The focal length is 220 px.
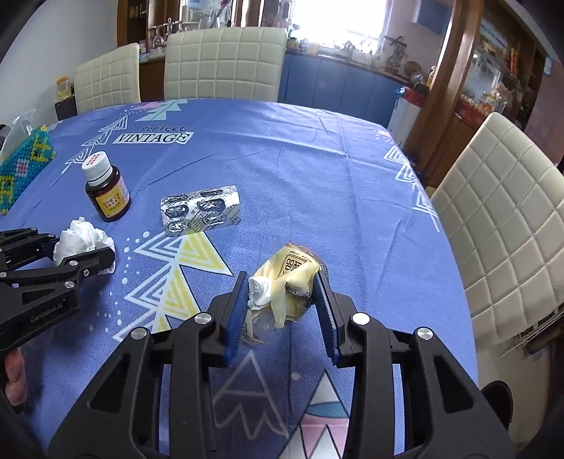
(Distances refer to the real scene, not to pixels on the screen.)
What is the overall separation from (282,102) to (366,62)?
1.43 meters

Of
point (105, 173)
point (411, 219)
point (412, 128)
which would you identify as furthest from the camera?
point (412, 128)

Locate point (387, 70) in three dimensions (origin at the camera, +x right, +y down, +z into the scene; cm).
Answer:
(157.0, -230.7, 232.1)

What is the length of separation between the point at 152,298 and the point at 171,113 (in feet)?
1.30

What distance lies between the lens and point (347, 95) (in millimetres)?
2404

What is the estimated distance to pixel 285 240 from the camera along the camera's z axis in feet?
0.64

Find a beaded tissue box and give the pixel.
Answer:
(21, 169)

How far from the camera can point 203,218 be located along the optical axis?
188 mm

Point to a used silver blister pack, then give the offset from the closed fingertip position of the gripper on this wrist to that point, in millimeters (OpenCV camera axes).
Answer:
[200, 211], offset (-73, -50, 56)

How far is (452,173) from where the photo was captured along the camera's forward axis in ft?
1.23

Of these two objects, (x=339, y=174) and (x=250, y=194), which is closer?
(x=250, y=194)

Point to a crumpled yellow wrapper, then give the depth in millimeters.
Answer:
(289, 278), 116 millimeters

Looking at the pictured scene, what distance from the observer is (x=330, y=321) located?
77 mm

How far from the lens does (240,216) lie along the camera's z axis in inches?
8.20

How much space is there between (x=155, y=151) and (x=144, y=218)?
0.455 feet

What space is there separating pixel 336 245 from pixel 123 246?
20.5 centimetres

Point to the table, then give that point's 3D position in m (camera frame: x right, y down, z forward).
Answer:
(317,148), at (0.055, -0.118, 0.312)

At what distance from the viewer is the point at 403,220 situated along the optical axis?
0.770 ft

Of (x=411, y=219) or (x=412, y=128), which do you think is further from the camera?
(x=412, y=128)

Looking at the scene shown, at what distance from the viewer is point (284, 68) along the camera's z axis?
2.25m

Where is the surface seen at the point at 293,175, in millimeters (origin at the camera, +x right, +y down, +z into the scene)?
(14, -62, 260)
